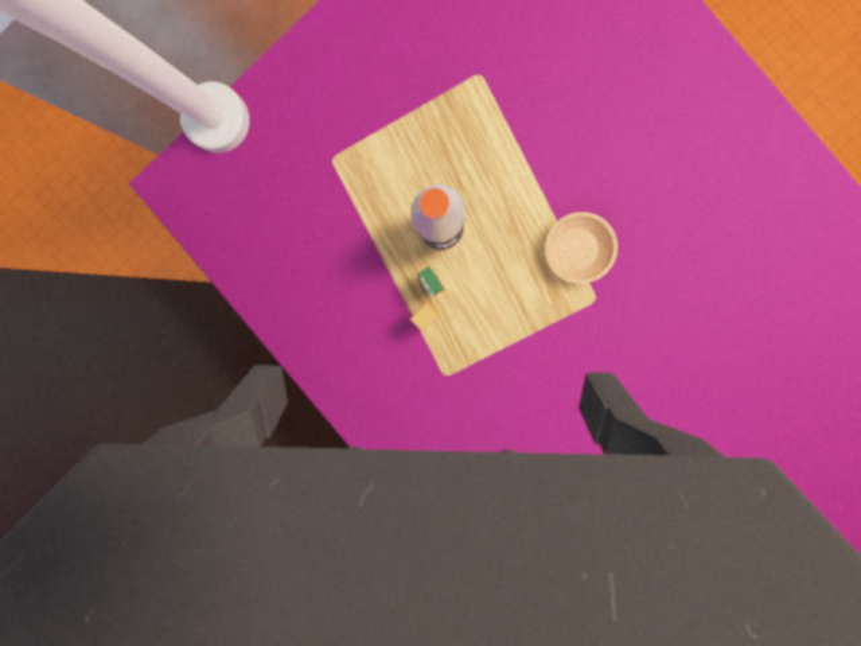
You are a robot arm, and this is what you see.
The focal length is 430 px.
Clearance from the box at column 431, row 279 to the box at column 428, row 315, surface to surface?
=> Roughly 1.0 centimeters
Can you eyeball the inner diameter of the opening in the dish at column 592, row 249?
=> Roughly 8.4 centimeters
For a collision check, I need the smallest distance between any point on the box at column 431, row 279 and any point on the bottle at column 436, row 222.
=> Roughly 2.5 centimeters
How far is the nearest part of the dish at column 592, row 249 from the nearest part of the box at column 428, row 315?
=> Roughly 16.0 centimeters
